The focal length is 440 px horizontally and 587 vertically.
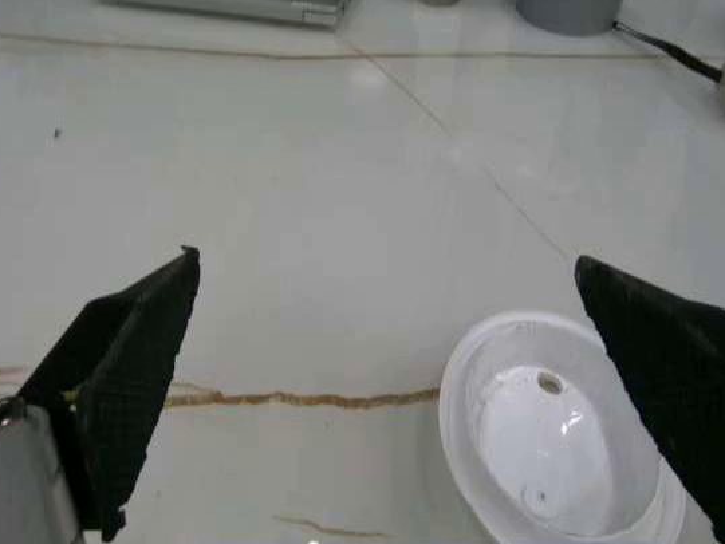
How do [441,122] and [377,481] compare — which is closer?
[377,481]

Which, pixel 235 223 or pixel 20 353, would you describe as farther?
pixel 235 223

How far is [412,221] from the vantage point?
282 mm

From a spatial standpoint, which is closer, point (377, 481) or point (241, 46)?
point (377, 481)

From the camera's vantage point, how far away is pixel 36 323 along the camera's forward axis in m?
0.235

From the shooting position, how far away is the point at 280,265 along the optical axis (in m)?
0.260

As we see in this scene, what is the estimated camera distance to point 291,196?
0.295 m

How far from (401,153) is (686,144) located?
212 millimetres

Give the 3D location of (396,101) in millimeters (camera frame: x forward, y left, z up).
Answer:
(362, -28, 107)

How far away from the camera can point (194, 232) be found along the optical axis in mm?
276

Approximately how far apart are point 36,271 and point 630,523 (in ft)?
1.075

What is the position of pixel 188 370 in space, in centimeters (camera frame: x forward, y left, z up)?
(22.0, 9.0, -3.8)

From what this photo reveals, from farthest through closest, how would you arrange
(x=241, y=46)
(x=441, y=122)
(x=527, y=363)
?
(x=241, y=46)
(x=441, y=122)
(x=527, y=363)

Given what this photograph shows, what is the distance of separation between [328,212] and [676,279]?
20.7 cm

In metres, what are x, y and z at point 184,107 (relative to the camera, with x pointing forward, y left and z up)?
(0.357, 0.151, 0.104)

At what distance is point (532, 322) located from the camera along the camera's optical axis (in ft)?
0.722

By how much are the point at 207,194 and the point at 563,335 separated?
23.0cm

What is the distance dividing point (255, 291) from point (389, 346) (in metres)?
0.081

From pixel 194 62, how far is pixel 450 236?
0.283m

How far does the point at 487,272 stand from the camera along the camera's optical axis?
0.258 metres

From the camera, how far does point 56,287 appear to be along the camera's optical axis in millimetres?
250

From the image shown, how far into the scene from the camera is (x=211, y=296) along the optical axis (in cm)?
24.6

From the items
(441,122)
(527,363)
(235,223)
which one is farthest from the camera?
(441,122)
